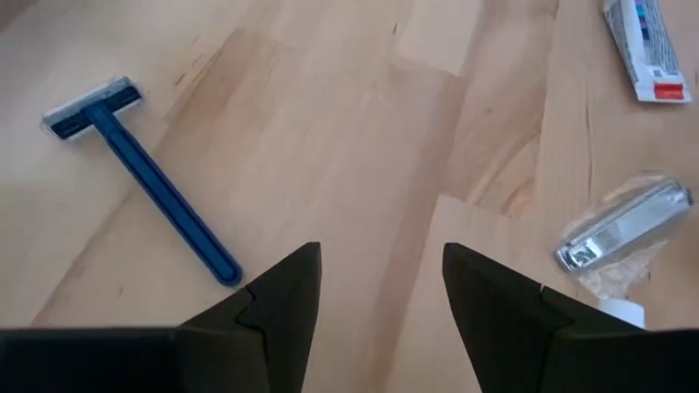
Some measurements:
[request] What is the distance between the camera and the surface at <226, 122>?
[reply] Around 18.1 cm.
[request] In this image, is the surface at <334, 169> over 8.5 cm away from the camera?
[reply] Yes.
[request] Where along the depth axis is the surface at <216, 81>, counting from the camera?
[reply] Around 19.1 cm.
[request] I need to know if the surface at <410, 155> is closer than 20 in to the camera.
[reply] Yes.
